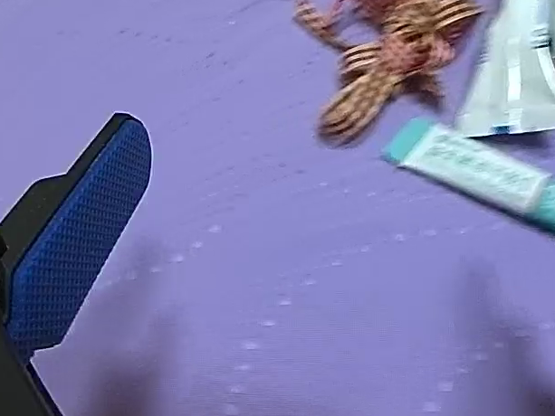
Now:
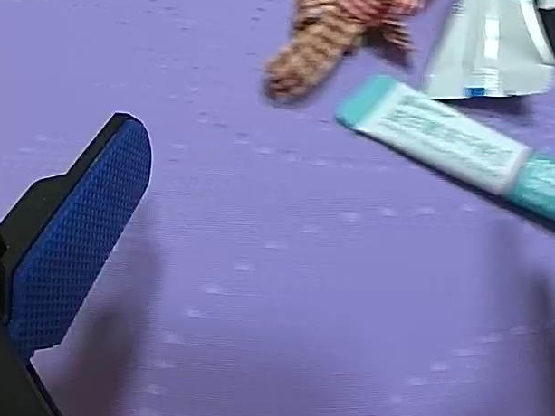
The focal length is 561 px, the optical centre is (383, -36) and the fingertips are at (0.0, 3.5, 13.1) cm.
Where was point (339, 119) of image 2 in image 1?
[385, 157]
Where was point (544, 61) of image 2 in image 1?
out of view
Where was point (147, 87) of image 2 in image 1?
[202, 133]
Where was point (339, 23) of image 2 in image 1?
[381, 74]
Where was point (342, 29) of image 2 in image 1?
[384, 79]
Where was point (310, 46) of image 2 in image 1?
[357, 95]
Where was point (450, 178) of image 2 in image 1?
[482, 202]
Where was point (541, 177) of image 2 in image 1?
out of view
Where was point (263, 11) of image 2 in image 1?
[311, 64]
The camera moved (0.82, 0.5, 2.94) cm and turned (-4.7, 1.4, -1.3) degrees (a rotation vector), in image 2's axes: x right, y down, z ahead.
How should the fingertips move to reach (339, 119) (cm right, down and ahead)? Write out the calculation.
Same point in image 1: (385, 157)
Lens distortion: small
Without the rotation = (385, 157) rotated by (4.7, -1.4, 1.3) degrees = (368, 107)
Shift in x = 368 - 339 = 29 px
Pixels from centre = 368 - 383 = -15 px
Depth = (focal length × move right - pixels from centre × move ahead) / shift = (561 × 0.82 - (-15) × 2.94) / 29 = (460.02 - (-44.1)) / 29 = 504.12 / 29 = 17.4 cm
Right of the camera ≈ -1.4 cm
Down from the camera ≈ 5.0 cm
Offset = (right, down, depth) - fingertips = (-1.4, 5.0, 17.4) - (0.0, 3.5, 13.1) = (-1.4, 1.5, 4.3) cm
Would closing now pinch that exact spot? no
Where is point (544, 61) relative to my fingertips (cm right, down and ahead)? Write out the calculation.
Same point in image 1: out of view, so can't triangulate
Depth by eye ≈ 17.4 cm
Right of the camera ≈ 5.2 cm
Down from the camera ≈ 3.2 cm
Offset = (right, down, depth) - fingertips = (5.2, 3.2, 17.4) - (0.0, 3.5, 13.1) = (5.2, -0.3, 4.3) cm
Would closing now pinch that exact spot? no
